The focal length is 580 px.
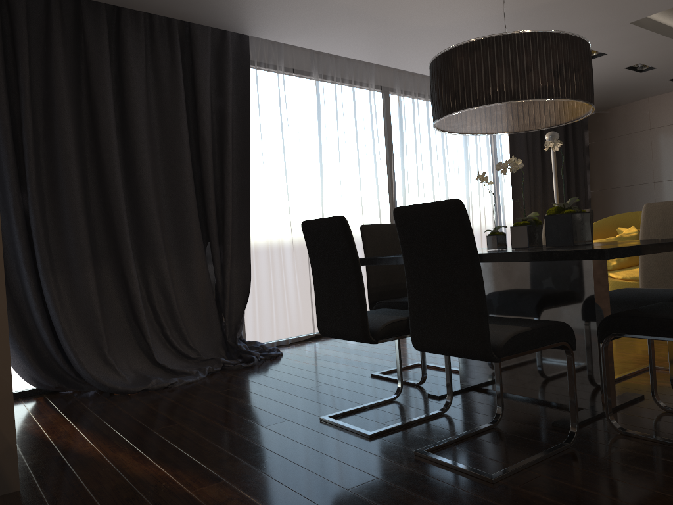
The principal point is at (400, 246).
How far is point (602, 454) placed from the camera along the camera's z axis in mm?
2135

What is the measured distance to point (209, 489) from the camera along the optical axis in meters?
2.05

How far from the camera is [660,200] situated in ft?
24.5

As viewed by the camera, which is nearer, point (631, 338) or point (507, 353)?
point (507, 353)

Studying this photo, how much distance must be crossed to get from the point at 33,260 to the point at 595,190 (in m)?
7.00

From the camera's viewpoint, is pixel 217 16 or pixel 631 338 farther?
pixel 631 338

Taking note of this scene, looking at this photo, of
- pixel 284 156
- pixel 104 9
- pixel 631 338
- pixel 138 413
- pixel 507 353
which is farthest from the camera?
pixel 284 156

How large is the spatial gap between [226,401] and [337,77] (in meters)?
3.49

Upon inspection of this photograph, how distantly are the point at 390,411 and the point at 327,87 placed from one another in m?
3.65

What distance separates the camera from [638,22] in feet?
15.9

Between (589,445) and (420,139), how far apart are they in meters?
4.73

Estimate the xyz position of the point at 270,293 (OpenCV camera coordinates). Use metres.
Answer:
(-1.11, 0.40, 4.95)

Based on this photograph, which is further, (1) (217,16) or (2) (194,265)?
(2) (194,265)

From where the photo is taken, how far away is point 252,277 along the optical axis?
4.86 metres

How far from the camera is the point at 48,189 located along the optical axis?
3.68m

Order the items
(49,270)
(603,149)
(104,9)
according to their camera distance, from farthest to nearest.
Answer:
(603,149) > (104,9) > (49,270)

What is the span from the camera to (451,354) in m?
2.09

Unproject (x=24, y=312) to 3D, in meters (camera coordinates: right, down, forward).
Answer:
(-2.37, 0.42, 3.65)

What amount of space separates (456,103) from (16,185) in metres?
2.76

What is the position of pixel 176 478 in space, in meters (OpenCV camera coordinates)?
(-0.84, 0.87, 2.18)

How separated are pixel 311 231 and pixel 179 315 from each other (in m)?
2.01

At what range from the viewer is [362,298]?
250 centimetres

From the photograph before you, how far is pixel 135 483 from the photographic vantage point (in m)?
2.16
